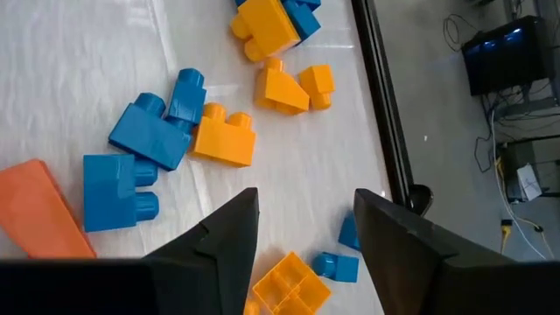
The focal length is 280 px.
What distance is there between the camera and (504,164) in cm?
262.1

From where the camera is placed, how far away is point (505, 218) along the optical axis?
2.544 meters

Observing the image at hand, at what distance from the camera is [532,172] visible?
261.8 cm

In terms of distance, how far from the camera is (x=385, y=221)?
0.269ft

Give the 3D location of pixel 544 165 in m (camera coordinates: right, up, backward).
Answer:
(2.685, -0.107, -2.848)

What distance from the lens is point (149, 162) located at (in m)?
0.261

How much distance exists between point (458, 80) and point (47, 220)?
112.43 inches

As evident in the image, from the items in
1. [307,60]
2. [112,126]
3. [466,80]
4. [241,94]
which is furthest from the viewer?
[466,80]

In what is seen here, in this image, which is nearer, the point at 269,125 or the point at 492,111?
the point at 269,125

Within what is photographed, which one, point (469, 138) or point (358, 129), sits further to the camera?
point (469, 138)

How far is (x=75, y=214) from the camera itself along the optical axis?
24.8 centimetres

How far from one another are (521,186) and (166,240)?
10.500ft

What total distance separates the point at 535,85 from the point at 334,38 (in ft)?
9.433

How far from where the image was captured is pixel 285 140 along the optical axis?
376 mm

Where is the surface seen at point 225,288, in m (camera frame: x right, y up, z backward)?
(-0.012, -0.030, -0.065)

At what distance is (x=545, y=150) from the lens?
2.788 metres

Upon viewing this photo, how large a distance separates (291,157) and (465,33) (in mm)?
2974

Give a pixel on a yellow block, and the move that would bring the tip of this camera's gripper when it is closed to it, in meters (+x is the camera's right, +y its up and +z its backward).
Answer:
(289, 282), offset (0.000, -0.124, -0.209)
